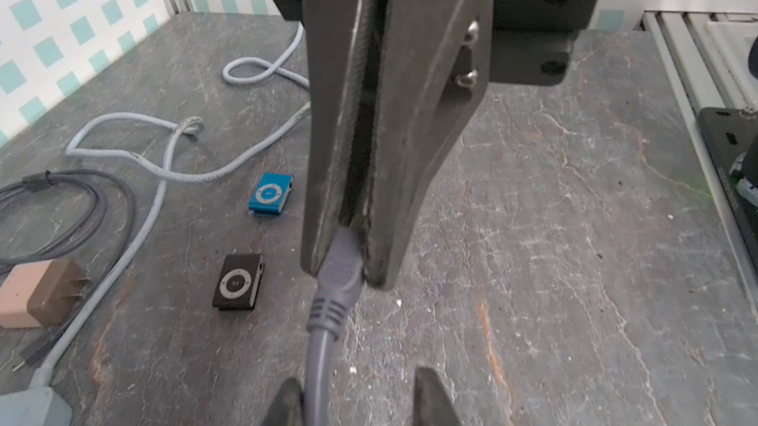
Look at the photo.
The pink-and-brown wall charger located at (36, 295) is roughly 0.05m across.
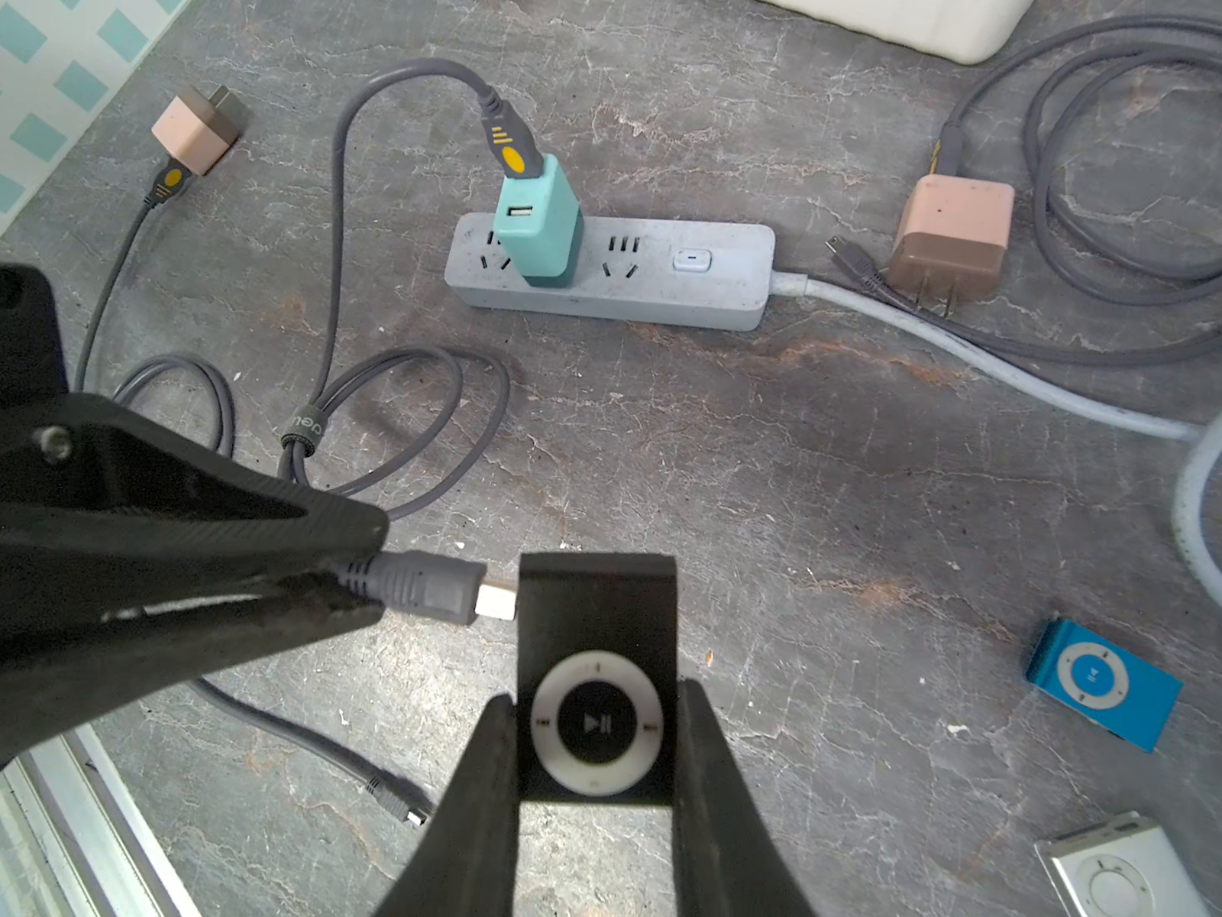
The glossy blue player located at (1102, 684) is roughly 0.03m across.
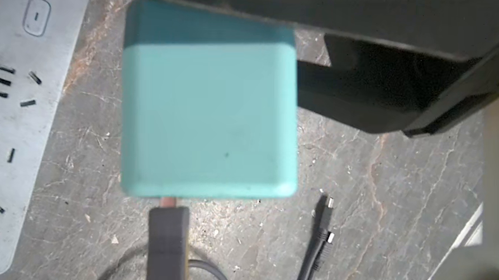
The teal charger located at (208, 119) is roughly 0.04m across.
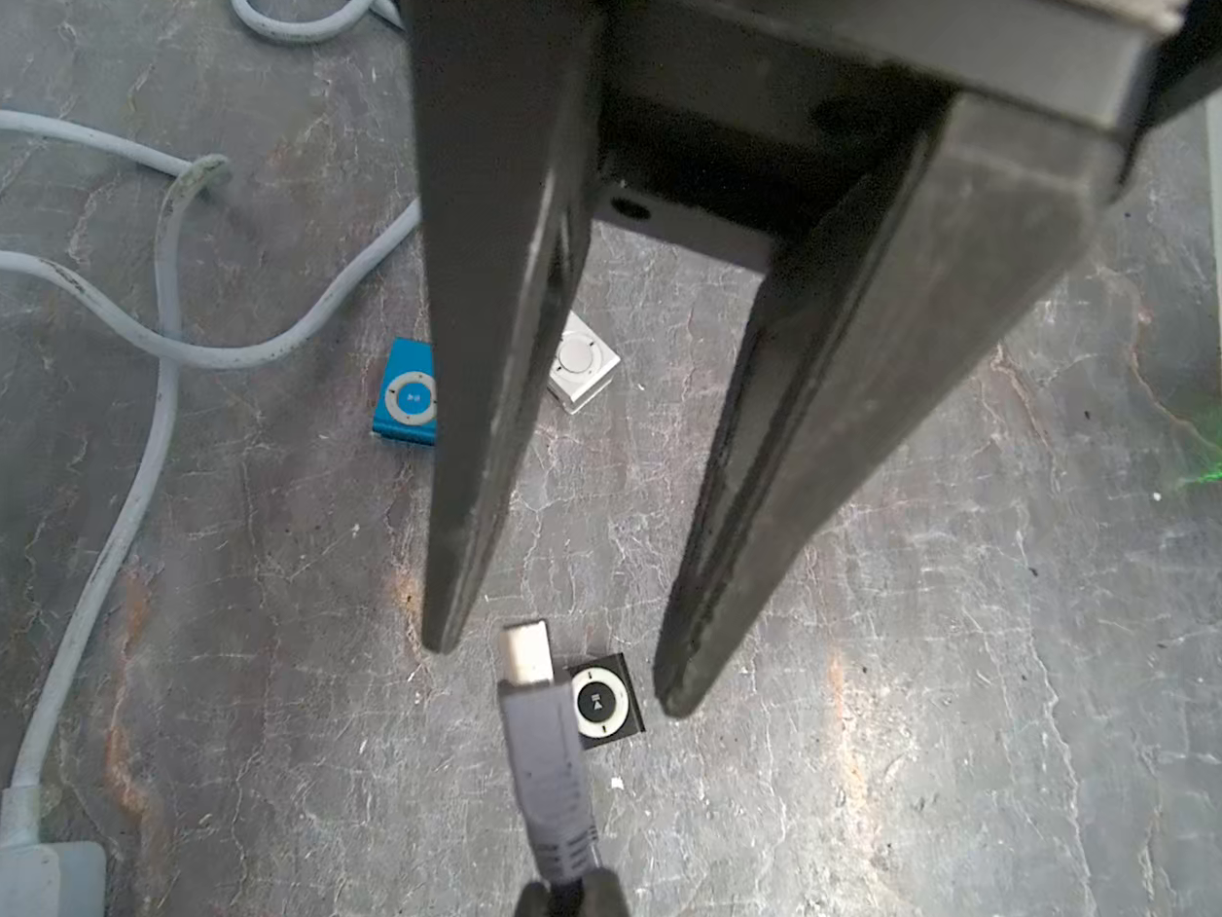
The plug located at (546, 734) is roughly 0.01m across.
